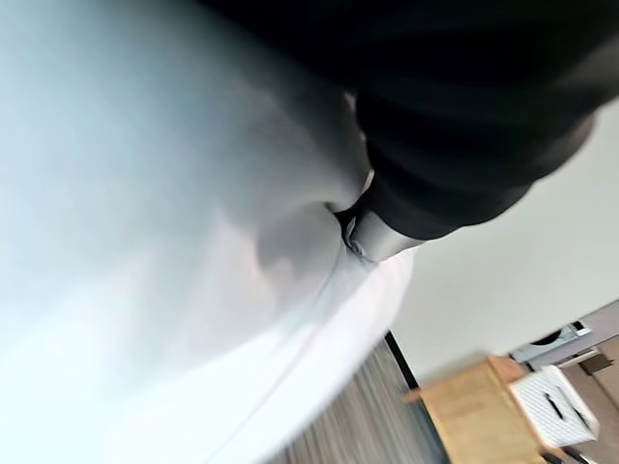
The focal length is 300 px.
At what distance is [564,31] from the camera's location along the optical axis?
0.296 feet

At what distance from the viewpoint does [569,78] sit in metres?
0.10

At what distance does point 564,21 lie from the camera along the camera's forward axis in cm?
8.9
